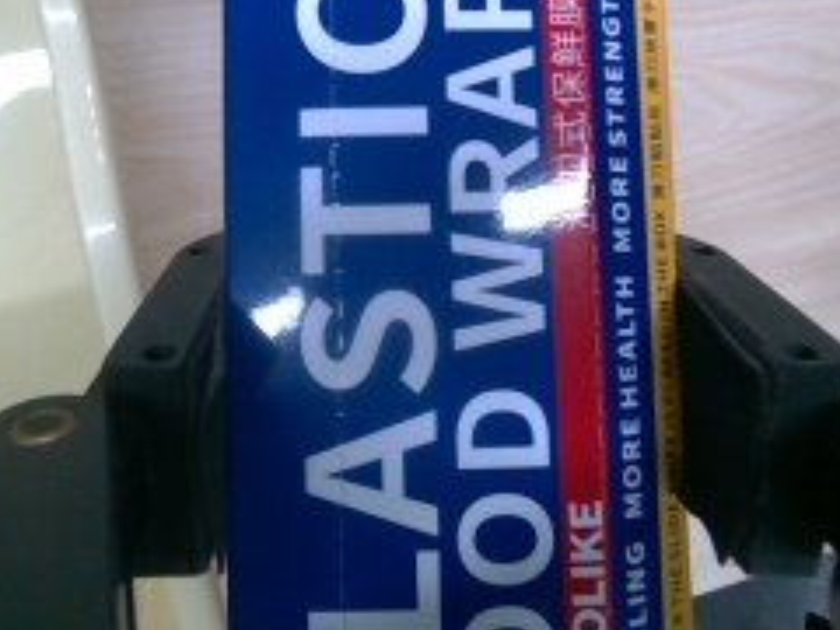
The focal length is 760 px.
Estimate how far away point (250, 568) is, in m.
0.081
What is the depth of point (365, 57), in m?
0.085
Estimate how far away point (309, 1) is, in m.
0.085
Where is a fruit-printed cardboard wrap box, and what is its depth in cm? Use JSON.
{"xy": [456, 526], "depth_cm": 8.2}
